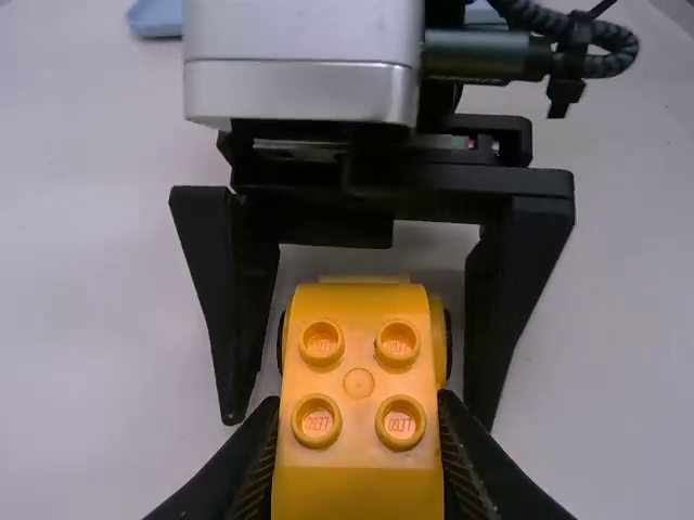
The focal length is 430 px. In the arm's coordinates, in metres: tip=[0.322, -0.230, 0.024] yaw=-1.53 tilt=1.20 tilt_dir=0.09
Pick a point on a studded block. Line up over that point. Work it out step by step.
Studded block: at (359, 379)
Spot straight below the gripper: (358, 417)
Error right in the image: about 0.001 m
Error up in the image: about 0.003 m
Image right, in the arm's axes = (cos(yaw), sin(yaw)) = (cos(-1.53), sin(-1.53)) = (0.041, -0.999)
Image up, in the arm's axes = (-sin(yaw), cos(yaw)) = (0.999, 0.041)
Move = error right * image right + error up * image up = 0.001 * (0.041, -0.999) + 0.003 * (0.999, 0.041) = (0.003, -0.001) m
Target = tip + move = (0.322, -0.230) + (0.003, -0.001) = (0.325, -0.231) m
Distance to move = sqrt(0.003^2 + (-0.001)^2) = 0.003 m
Lined up before the move (within 0.02 m)? 0.003 < 0.02, so yes
